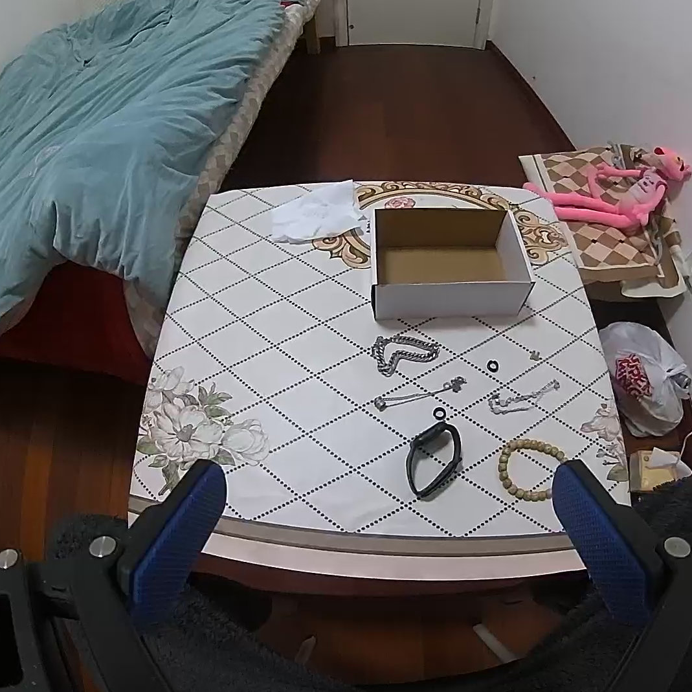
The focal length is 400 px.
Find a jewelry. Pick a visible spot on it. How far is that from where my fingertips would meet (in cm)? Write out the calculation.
Where the fingertips would meet: pixel (385, 450), depth ≈ 13.1 cm
Jewelry: pixel (432, 349), depth ≈ 45.9 cm
Forward = object depth - fingertip depth = 45.9 - 13.1 = 32.8 cm
Right of the fingertips ≈ 5.4 cm
Down from the fingertips ≈ -3.1 cm
Total distance = √(forward² + right² + down²) = √(32.8² + 5.4² + (-3.1)²) = 33.4 cm
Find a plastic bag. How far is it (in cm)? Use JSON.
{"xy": [648, 369], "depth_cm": 73.9}
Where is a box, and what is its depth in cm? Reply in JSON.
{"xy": [435, 261], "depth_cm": 51.8}
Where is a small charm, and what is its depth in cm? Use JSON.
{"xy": [500, 404], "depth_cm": 42.7}
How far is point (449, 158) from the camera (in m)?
1.348
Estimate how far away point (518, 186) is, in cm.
129.2
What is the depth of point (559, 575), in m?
0.343
